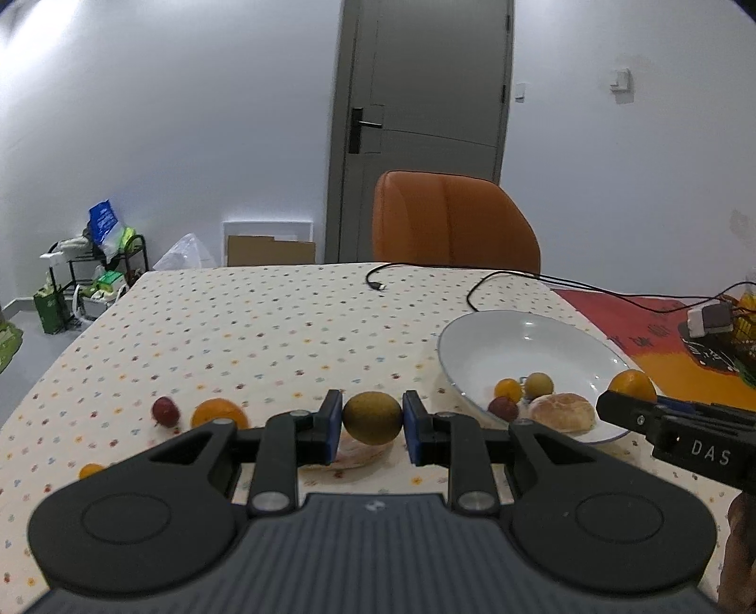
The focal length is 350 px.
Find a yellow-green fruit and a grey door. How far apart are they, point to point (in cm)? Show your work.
Yellow-green fruit: pixel (372, 417), depth ~ 13.1 cm
Grey door: pixel (421, 123), depth ~ 151.6 cm
Difference across the image ~ 99.5 cm
Depth difference = 151.6 - 13.1 = 138.5 cm
Distance = sqrt(difference across the image**2 + depth difference**2) = sqrt(99.5**2 + 138.5**2) = 170.5 cm
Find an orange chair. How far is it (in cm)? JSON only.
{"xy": [454, 222], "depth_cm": 76.9}
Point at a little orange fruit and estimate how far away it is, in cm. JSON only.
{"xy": [507, 388], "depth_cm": 27.5}
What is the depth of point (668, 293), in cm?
72.3
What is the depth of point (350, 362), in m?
0.339
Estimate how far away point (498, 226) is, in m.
0.789
